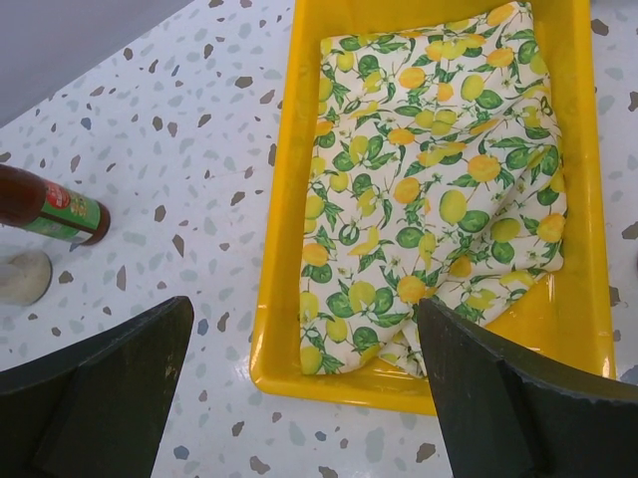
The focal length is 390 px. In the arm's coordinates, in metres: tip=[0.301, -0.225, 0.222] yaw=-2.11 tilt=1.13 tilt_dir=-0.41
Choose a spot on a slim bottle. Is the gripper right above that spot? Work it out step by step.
Slim bottle: pixel (38, 206)
Where the gripper would land: (365, 329)
Offset right in the image ~ -0.288 m
Offset up in the image ~ 0.109 m
Image right, in the arm's axes = (cos(yaw), sin(yaw)) = (cos(-2.11), sin(-2.11)) = (-0.513, -0.858)
Image up, in the arm's axes = (-sin(yaw), cos(yaw)) = (0.858, -0.513)
Move = offset right * image right + offset up * image up = -0.288 * (-0.513, -0.858) + 0.109 * (0.858, -0.513) = (0.241, 0.191) m
Goal = tip + move = (0.301, -0.225) + (0.241, 0.191) = (0.542, -0.034) m
Distance to move = sqrt(0.241**2 + 0.191**2) = 0.308 m
Lined up (within 0.02 m)? 0.308 >= 0.02, so no
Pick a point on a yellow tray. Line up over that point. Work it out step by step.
Yellow tray: pixel (561, 319)
Where the gripper would land: (365, 329)
Offset right in the image ~ 0.150 m
Offset up in the image ~ 0.007 m
Image right, in the arm's axes = (cos(yaw), sin(yaw)) = (cos(-2.11), sin(-2.11)) = (-0.513, -0.858)
Image up, in the arm's axes = (-sin(yaw), cos(yaw)) = (0.858, -0.513)
Move = offset right * image right + offset up * image up = 0.150 * (-0.513, -0.858) + 0.007 * (0.858, -0.513) = (-0.071, -0.132) m
Goal = tip + move = (0.301, -0.225) + (-0.071, -0.132) = (0.230, -0.357) m
Distance to move = sqrt((-0.071)**2 + (-0.132)**2) = 0.150 m
Already lined up (within 0.02 m)? 0.150 >= 0.02, so no
